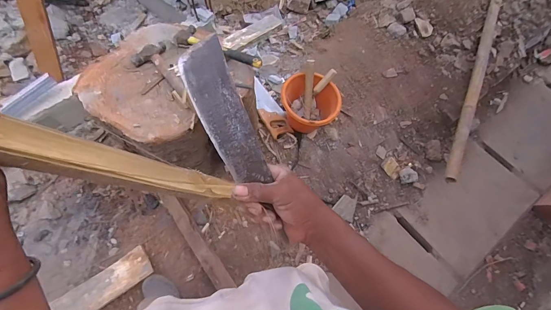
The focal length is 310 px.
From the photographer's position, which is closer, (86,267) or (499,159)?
(86,267)

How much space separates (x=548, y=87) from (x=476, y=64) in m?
0.542

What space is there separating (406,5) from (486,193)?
3.278 ft

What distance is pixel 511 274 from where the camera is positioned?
4.155ft

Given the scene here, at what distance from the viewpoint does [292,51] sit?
1640 mm

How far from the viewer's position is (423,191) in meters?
1.406

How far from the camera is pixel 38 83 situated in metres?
1.056

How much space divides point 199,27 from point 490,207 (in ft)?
4.921

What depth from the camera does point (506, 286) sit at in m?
1.255

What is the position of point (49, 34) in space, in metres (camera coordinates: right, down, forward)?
(-0.831, -0.443, 1.133)

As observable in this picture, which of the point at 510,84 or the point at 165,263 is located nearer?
the point at 165,263

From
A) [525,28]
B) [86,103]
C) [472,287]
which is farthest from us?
[525,28]

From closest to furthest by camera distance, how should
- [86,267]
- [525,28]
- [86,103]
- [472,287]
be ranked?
[86,103] < [86,267] < [472,287] < [525,28]

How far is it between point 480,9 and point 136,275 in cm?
190.9

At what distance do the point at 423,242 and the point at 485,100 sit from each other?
811 mm

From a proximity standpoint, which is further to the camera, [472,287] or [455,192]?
[455,192]

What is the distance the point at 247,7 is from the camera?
168.7 cm

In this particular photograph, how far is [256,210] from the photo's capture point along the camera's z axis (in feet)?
1.199

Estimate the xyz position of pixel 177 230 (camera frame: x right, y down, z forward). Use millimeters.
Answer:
(-393, 303, 1240)

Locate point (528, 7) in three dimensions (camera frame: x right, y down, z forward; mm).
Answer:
(1250, -730, 1526)

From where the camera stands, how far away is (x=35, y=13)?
1.070 meters

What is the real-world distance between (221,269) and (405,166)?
0.927 m

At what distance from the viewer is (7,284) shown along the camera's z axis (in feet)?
0.746
